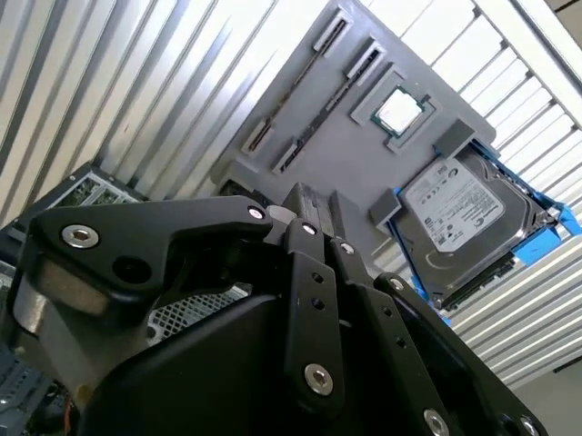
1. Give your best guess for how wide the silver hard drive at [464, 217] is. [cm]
~10.1 centimeters
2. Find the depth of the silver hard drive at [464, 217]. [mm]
~285 millimeters
